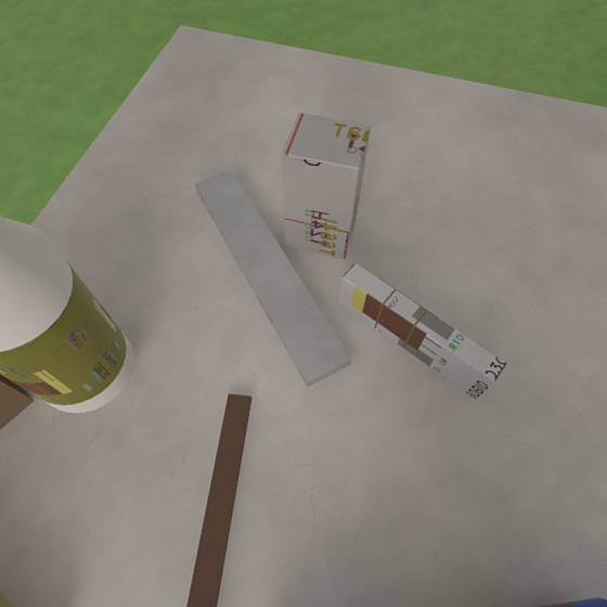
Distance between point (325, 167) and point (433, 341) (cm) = 11.0cm
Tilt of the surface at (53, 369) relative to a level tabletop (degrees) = 90°
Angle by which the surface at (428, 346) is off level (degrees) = 90°
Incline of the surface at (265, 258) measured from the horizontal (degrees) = 0°
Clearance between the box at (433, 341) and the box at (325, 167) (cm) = 2.2cm
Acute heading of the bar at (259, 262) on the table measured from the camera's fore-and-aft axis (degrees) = 29°
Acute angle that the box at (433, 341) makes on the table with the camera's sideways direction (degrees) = 40°
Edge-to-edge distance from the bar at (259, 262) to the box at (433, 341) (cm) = 1.5cm
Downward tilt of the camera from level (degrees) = 61°
